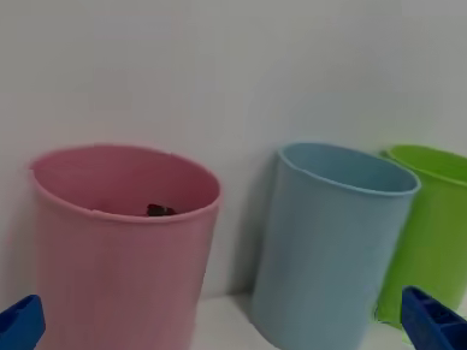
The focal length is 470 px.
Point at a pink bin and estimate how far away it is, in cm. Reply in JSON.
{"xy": [119, 302], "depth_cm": 36.0}
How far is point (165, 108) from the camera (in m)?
0.511
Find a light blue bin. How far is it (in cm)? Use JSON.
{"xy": [331, 232], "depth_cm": 49.7}
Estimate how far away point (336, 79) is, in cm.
59.3
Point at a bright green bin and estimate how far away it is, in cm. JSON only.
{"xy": [444, 235], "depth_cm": 57.9}
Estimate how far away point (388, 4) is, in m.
0.583
